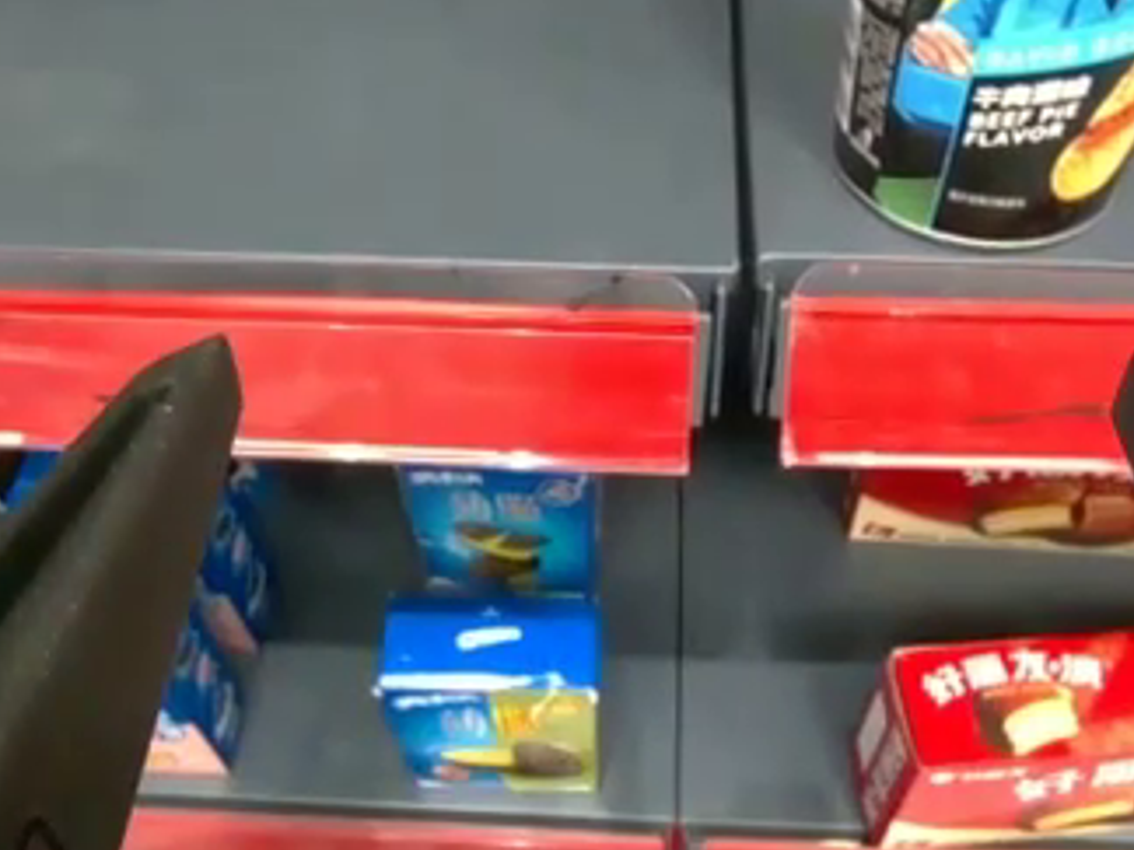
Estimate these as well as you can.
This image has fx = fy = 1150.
Identify the one closer to the camera: the colourful package at (488, 683) or the red shelf lip at (939, 383).
the red shelf lip

Taking depth into account, what's the distance between the colourful package at (488, 683) and the red shelf lip at (939, 383)?
roughly 29.9 cm

Does a 20 cm opening suffice to grasp the colourful package at (488, 683) across its width? Answer yes or no.
yes

